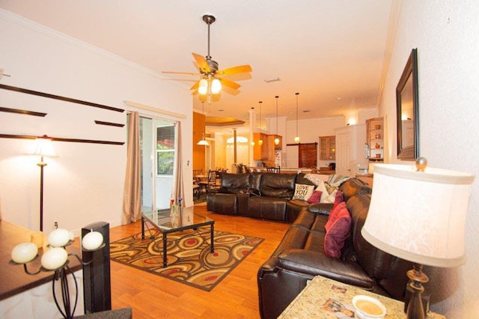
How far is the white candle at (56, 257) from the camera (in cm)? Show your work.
Edge pixels: (41, 258), (67, 258)
True size ≈ 9.1 cm
Apparent size = 67 - 41 = 26 px
Focal length ≈ 220 px
Distance = focal length × true size / apparent size = 220 × 9.1 / 26 = 77.0 cm
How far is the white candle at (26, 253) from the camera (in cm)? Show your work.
Edge pixels: (11, 253), (37, 253)
True size ≈ 9.3 cm
Apparent size = 37 - 11 = 26 px
Distance = focal length × true size / apparent size = 220 × 9.3 / 26 = 78.7 cm
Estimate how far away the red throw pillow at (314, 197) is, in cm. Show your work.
Edge pixels: (307, 199), (320, 199)
True size ≈ 24.9 cm
Apparent size = 320 - 307 = 13 px
Distance = focal length × true size / apparent size = 220 × 24.9 / 13 = 421.4 cm
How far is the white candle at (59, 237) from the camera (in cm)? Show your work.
Edge pixels: (47, 237), (71, 237)
True size ≈ 9.1 cm
Apparent size = 71 - 47 = 24 px
Distance = focal length × true size / apparent size = 220 × 9.1 / 24 = 83.4 cm
